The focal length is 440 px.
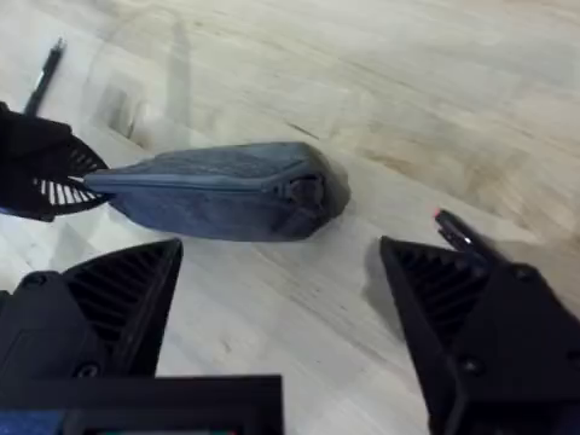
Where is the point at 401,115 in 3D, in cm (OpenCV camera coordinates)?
(8.5, -7.8, 33.8)

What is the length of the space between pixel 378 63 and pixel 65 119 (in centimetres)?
42.5

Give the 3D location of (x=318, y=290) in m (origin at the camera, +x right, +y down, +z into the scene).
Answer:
(0.023, 0.061, 0.368)

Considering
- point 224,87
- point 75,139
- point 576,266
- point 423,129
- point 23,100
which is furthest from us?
point 23,100

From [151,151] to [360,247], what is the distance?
0.262 metres

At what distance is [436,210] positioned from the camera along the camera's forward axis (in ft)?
1.056

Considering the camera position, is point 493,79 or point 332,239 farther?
point 332,239

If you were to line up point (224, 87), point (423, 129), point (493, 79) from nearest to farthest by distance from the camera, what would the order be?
point (493, 79)
point (423, 129)
point (224, 87)

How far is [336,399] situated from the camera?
14.05 inches

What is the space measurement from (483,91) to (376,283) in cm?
15.8

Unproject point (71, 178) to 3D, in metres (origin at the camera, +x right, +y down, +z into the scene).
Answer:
(-0.200, -0.036, 0.398)

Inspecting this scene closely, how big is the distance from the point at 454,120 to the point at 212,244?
24.3 centimetres

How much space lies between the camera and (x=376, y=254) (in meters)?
0.344

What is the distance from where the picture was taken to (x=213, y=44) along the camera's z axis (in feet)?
1.442

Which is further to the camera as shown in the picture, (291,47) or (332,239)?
(291,47)

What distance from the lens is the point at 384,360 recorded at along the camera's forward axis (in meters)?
0.338

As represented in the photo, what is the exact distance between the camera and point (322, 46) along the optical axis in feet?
1.233

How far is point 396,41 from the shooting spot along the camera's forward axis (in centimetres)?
34.2

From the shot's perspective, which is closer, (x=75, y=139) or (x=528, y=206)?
(x=528, y=206)

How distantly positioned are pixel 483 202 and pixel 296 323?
6.98 inches

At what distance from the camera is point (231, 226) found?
13.66 inches

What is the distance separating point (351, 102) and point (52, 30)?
0.471 metres

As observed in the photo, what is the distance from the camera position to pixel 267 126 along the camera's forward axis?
401 mm
